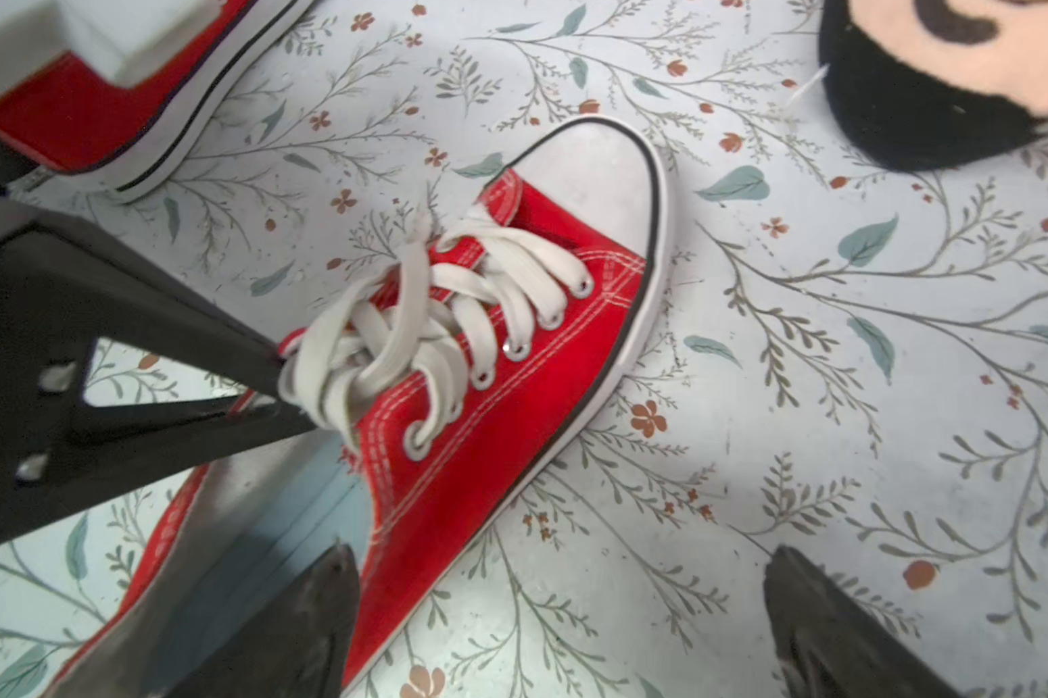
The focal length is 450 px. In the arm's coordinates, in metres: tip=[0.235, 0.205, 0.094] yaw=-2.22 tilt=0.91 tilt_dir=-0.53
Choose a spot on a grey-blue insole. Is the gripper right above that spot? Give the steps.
Grey-blue insole: at (299, 517)
Spot straight below the gripper: (598, 562)
Offset right in the picture ≈ -0.096 m
Offset up in the picture ≈ 0.012 m
Picture right, in the arm's axes = (cos(yaw), sin(yaw)) = (cos(-2.22), sin(-2.22)) = (-0.605, -0.797)
Picture up, in the arm's axes = (-sin(yaw), cos(yaw)) = (0.797, -0.605)
Move = offset right × picture right + offset up × picture up = -0.096 × (-0.605, -0.797) + 0.012 × (0.797, -0.605) = (0.068, 0.069) m
Goal = tip + move = (0.235, 0.205) + (0.068, 0.069) = (0.303, 0.274) m
Length of the move = √(0.068² + 0.069²) = 0.097 m
Lined up (within 0.02 m)? 0.097 ≥ 0.02, so no
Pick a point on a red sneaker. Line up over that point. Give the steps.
Red sneaker: at (524, 368)
Spot straight below the gripper: (598, 562)
Offset right in the picture ≈ -0.019 m
Offset up in the picture ≈ 0.055 m
Picture right, in the arm's axes = (cos(yaw), sin(yaw)) = (cos(-2.22), sin(-2.22)) = (-0.605, -0.797)
Picture up, in the arm's axes = (-sin(yaw), cos(yaw)) = (0.797, -0.605)
Move = offset right × picture right + offset up × picture up = -0.019 × (-0.605, -0.797) + 0.055 × (0.797, -0.605) = (0.055, -0.018) m
Goal = tip + move = (0.235, 0.205) + (0.055, -0.018) = (0.290, 0.187) m
Length of the move = √(0.055² + (-0.018)²) = 0.058 m
Lined up before the move (within 0.02 m)? 0.058 ≥ 0.02, so no
